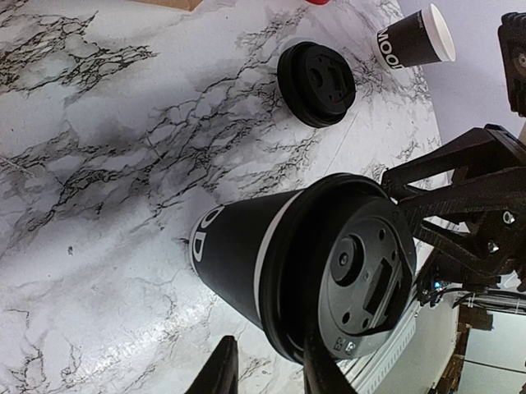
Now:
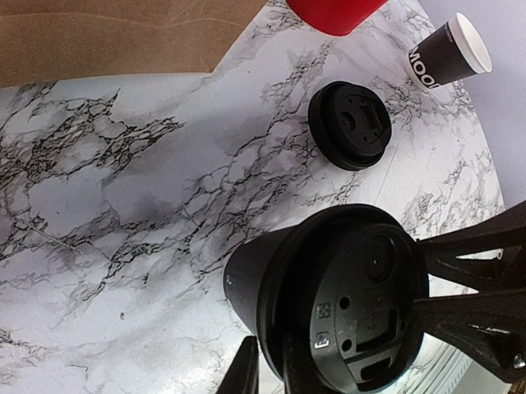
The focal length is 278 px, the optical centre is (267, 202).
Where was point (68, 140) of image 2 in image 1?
[35, 55]
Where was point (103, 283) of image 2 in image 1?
[52, 211]
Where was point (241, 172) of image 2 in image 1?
[208, 109]
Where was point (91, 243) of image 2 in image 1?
[45, 165]
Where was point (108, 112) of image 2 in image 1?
[82, 32]
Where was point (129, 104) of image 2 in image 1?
[105, 27]
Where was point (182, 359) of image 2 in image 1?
[133, 304]
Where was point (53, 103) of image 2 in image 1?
[26, 16]
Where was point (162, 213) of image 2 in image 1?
[124, 139]
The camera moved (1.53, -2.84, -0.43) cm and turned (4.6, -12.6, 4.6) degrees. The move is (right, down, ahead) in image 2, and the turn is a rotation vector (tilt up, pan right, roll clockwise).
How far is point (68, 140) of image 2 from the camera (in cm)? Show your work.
Match in image 1: (35, 55)
Lens distortion: too large to triangulate
Estimated depth ≈ 15.8 cm
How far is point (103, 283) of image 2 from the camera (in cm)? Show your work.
Match in image 1: (52, 211)
Lens distortion: too large to triangulate
Estimated depth ≈ 15.9 cm
